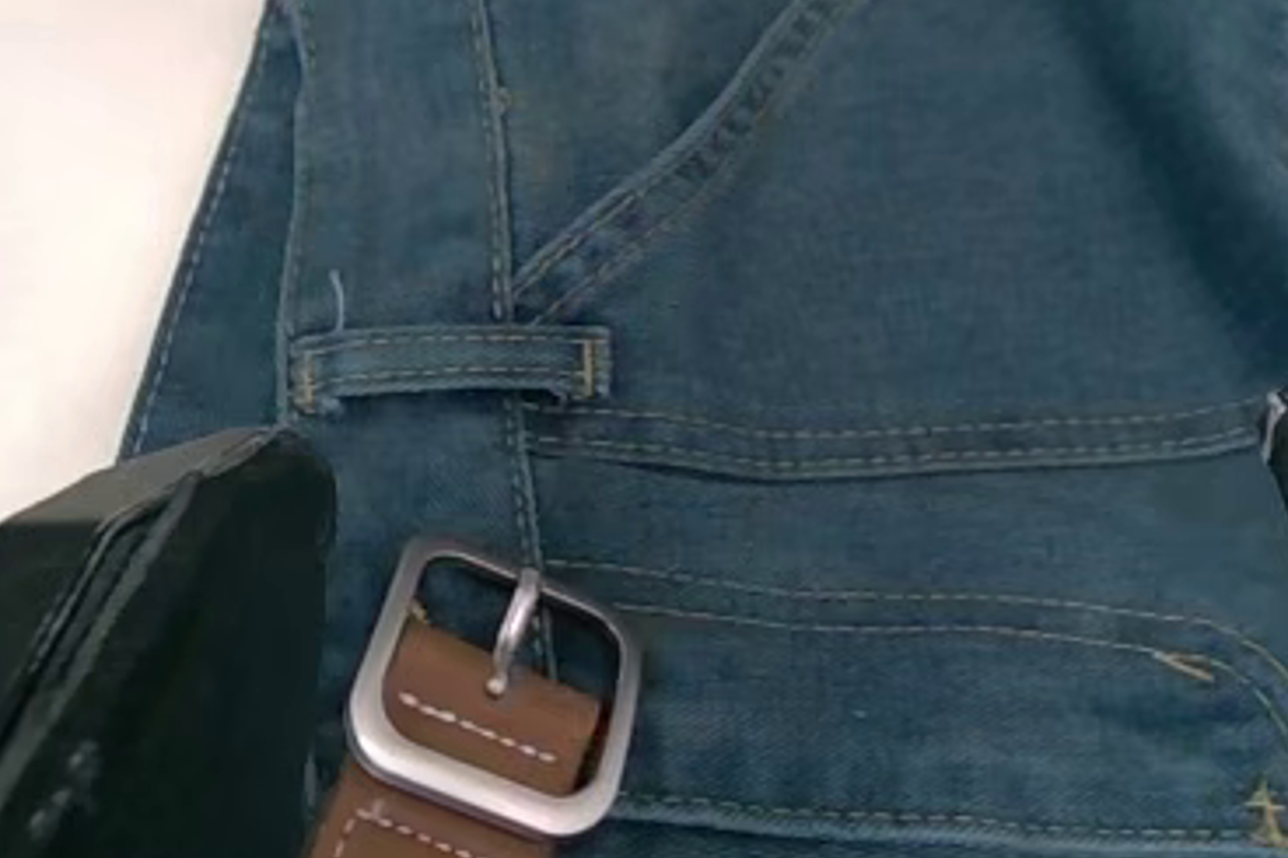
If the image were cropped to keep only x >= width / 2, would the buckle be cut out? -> yes
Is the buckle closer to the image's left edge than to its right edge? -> yes
